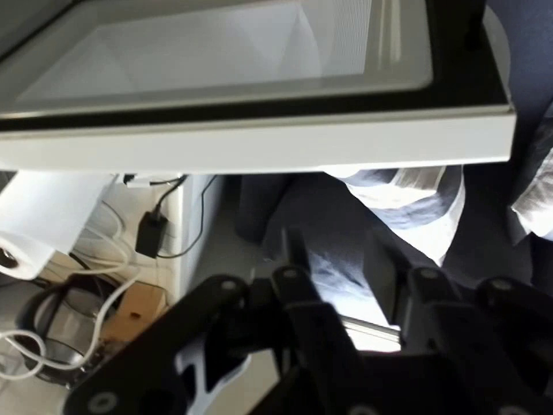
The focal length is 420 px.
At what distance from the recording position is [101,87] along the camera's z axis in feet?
1.015

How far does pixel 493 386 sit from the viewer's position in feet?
0.250

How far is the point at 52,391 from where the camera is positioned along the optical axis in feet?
3.190

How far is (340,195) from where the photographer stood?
0.984 m

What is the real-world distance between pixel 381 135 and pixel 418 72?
0.158ft

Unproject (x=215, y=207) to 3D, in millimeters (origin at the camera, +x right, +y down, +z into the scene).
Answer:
(-169, 1, 1167)

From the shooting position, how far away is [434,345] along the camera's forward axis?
0.326 feet

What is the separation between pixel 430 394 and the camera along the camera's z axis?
84mm

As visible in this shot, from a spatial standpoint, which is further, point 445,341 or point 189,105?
point 189,105

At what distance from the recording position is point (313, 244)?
38.77 inches

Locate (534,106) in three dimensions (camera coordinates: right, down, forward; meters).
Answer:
(0.567, -0.223, 0.962)

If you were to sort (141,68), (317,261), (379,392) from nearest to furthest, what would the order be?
(379,392) → (141,68) → (317,261)

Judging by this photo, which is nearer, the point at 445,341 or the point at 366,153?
the point at 445,341

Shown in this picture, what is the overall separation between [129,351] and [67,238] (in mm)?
596

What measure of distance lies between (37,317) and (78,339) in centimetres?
11.0

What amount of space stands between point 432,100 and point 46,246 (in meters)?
0.561

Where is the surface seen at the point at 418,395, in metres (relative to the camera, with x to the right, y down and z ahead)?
(0.028, 0.037, 0.084)

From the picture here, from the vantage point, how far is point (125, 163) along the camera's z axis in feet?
0.875

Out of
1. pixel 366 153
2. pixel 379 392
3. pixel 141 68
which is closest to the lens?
pixel 379 392

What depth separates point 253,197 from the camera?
1.088 meters

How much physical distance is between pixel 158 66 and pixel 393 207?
629mm

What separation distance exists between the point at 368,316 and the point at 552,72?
2.188 feet

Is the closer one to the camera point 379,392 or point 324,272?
point 379,392
